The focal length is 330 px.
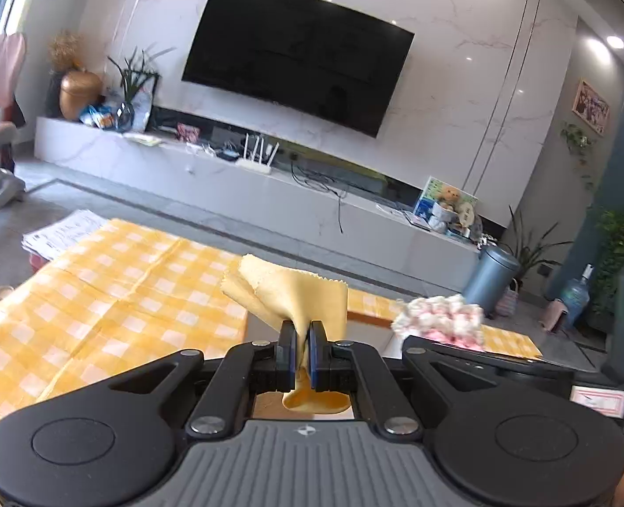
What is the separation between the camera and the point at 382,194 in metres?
1.951

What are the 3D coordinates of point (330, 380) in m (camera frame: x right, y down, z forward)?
(0.006, 0.039, 0.097)

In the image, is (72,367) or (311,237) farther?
(311,237)

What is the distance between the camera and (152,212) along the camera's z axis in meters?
1.533

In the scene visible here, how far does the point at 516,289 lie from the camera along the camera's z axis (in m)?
1.828

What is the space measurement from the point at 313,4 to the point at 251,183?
3.483 ft

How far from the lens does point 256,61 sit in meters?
1.540

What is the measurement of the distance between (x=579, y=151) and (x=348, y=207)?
184.1cm

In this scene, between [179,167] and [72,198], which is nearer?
[72,198]

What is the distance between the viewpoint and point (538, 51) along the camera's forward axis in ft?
4.775

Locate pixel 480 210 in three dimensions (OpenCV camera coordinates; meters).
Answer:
(1.120, -0.280, 1.966)

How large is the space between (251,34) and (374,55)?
0.677m

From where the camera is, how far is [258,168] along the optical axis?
67.81 inches

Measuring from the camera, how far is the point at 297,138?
1818 millimetres

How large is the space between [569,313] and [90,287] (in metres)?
2.895

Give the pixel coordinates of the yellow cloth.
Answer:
(300, 297)

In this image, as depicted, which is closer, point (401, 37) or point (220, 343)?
point (220, 343)

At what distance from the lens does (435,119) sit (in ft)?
5.678
